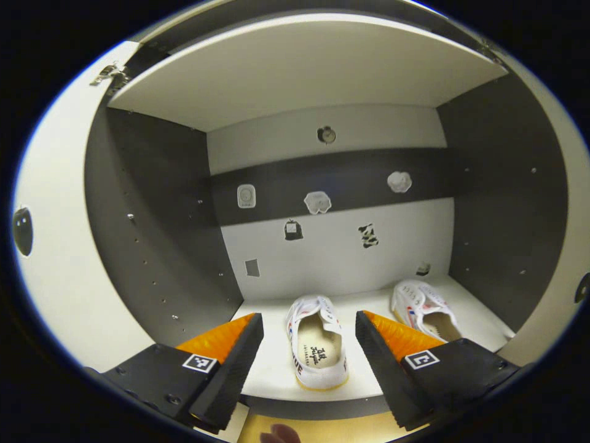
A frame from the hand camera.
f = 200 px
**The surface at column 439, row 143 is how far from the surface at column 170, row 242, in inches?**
about 19.6 inches

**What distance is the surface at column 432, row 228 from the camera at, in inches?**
about 12.6 inches

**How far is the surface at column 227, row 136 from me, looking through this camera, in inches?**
about 13.2 inches

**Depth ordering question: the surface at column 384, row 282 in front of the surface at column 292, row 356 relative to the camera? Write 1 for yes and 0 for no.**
0

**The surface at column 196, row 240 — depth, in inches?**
about 11.6 inches

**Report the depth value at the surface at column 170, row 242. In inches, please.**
about 9.1 inches

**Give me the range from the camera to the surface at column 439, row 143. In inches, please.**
about 11.0 inches

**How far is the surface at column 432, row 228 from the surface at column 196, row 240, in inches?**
about 17.2 inches

